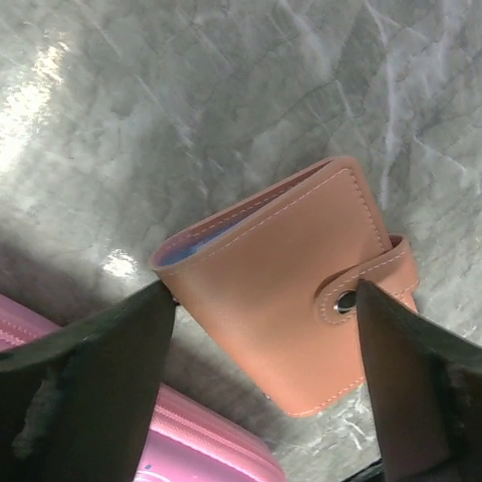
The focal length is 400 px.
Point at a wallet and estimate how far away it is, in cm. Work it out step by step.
Pixel: (281, 291)
Edges: (217, 342), (387, 233)
Span in the image = sqrt((387 - 217)**2 + (342 - 233)**2) = 202 px
True span ~ 7.0 cm
Depth = focal length * true span / span in the image = 400 * 7.0 / 202 = 13.9 cm
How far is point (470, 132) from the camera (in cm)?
13.6
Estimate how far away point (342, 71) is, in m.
0.117
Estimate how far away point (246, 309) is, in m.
0.135
